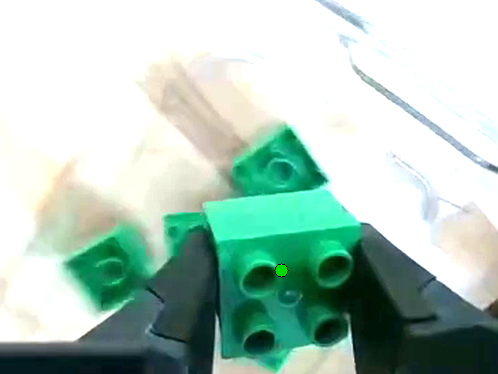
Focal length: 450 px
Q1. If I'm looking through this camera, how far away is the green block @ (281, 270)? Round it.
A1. That's 9 centimeters.

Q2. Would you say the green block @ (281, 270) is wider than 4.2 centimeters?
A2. no

